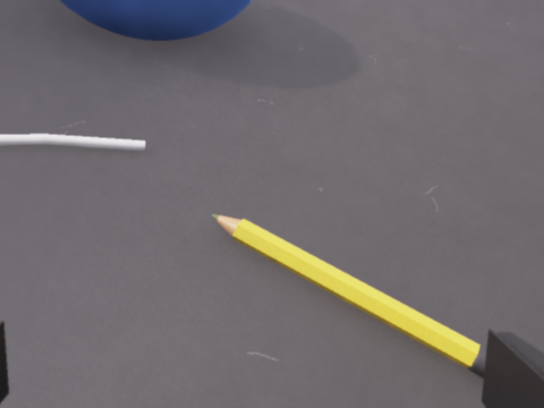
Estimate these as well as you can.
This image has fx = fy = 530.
| the spot at pixel <346, 390> depth | 191 mm |
| the pencil seen at <358, 295> distance from lens | 219 mm |
| the spot at pixel <197, 52> depth (from camera) | 400 mm |
| lens-to-spot at pixel <324, 132> distance | 343 mm |
| nearer item, the spot at pixel <383, 346> vs the spot at pixel <342, 141> | the spot at pixel <383, 346> |
| the spot at pixel <482, 360> distance to camera | 205 mm |
| the spot at pixel <121, 61> depth | 360 mm |
